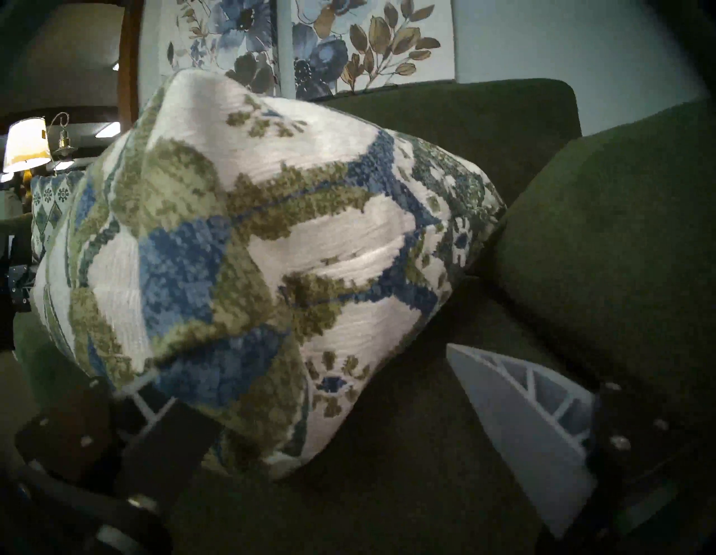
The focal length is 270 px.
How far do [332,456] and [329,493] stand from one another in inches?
0.92

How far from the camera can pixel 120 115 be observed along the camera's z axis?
4.692 feet

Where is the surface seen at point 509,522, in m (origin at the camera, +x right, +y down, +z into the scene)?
(0.078, 0.124, 0.107)

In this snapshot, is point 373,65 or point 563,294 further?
point 373,65

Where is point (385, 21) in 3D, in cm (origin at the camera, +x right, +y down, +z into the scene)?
(11.0, -88.6, 81.1)

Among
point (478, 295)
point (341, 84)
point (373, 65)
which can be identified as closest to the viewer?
point (478, 295)

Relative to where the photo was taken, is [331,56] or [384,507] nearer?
[384,507]

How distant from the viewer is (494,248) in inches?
13.56

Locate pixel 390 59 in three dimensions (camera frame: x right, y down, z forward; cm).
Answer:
(12.8, -74.9, 85.6)

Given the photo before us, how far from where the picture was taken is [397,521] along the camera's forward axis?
12.0cm

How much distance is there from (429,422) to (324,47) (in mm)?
1225

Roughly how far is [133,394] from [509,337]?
0.966 ft

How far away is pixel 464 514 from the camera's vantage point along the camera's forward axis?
117mm

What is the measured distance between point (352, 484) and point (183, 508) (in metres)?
0.11

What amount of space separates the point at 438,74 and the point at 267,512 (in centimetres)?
110.9

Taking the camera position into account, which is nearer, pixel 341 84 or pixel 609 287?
pixel 609 287

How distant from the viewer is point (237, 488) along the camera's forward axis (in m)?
0.14

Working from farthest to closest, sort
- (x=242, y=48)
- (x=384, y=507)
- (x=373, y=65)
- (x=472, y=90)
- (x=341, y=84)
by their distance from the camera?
(x=242, y=48) > (x=341, y=84) > (x=373, y=65) > (x=472, y=90) > (x=384, y=507)

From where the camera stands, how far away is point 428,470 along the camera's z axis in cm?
14.3

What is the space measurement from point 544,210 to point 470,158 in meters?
0.31

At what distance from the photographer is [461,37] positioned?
77.0cm

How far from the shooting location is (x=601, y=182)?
199 millimetres

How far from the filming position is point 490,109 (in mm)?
515
